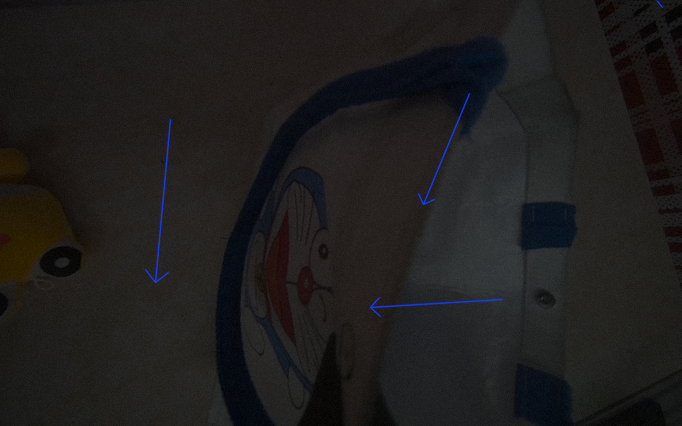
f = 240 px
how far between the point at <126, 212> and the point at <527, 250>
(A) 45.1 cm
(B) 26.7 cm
A
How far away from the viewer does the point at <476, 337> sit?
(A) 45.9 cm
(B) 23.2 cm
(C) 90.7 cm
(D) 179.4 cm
B
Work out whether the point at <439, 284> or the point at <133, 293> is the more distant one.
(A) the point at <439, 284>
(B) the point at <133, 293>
B
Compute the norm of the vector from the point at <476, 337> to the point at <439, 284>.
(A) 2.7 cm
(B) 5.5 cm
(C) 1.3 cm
B
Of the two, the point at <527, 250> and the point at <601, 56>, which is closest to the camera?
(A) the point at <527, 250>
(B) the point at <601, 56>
A
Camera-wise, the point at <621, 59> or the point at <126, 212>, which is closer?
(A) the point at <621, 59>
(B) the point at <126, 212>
B
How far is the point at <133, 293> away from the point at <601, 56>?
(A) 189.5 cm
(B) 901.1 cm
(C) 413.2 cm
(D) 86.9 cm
D
